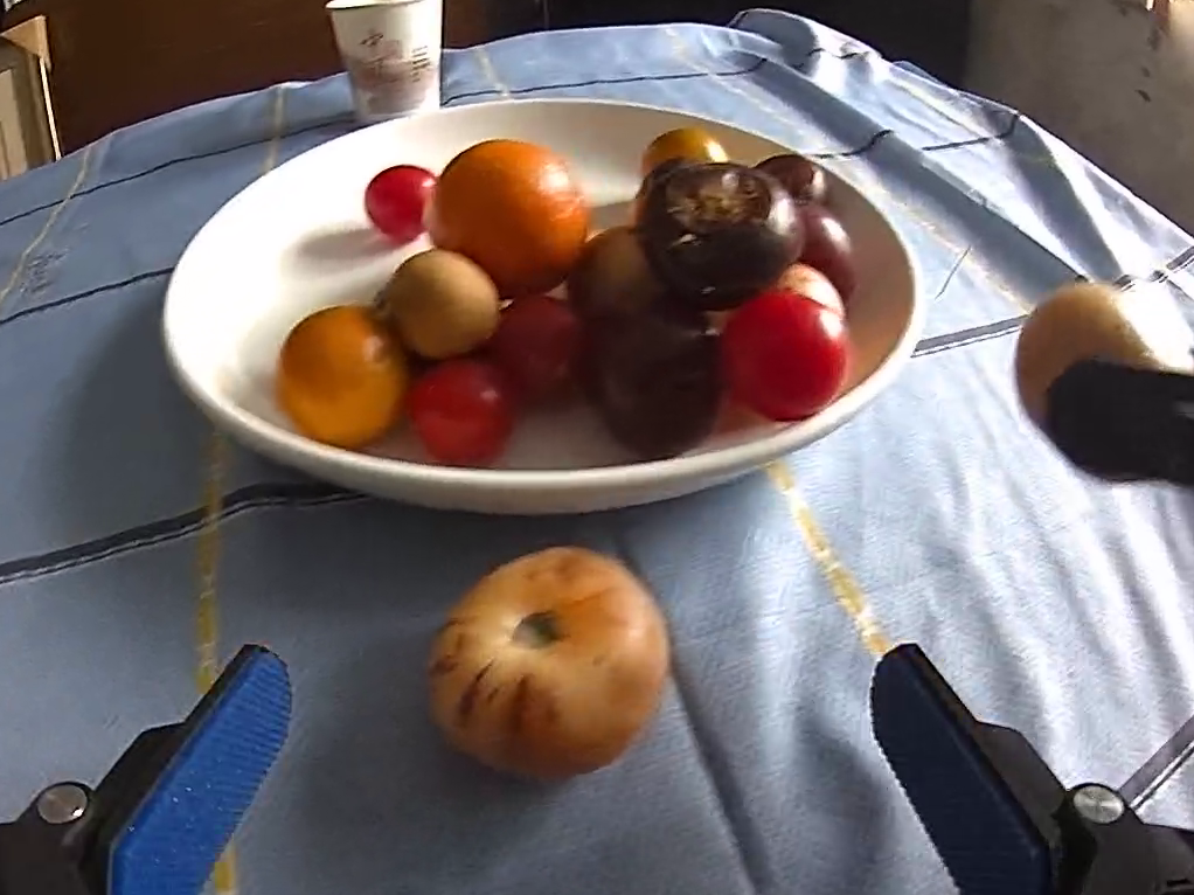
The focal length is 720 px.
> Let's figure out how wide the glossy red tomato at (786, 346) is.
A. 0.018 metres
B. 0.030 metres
B
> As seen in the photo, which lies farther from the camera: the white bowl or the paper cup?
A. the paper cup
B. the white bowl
A
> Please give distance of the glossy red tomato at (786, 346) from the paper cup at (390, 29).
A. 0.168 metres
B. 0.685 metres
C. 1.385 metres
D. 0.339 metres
D
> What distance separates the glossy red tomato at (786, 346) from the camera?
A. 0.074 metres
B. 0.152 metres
B
